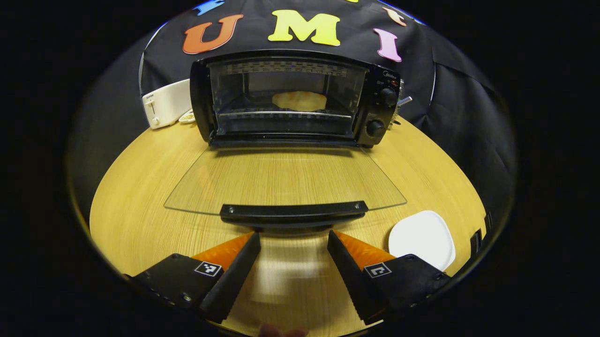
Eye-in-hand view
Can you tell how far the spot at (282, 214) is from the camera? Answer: approx. 12.1cm
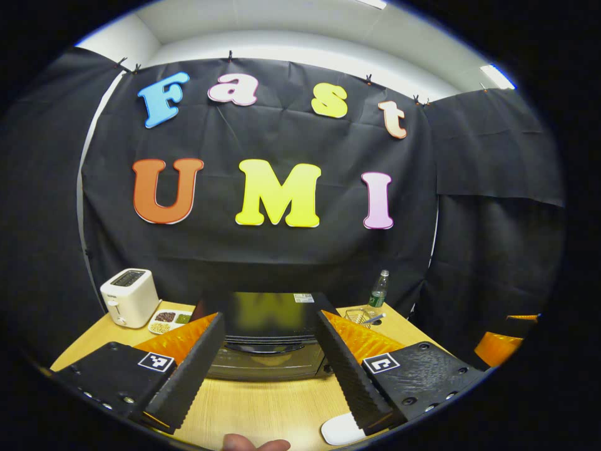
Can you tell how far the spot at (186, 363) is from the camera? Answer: approx. 6.0cm
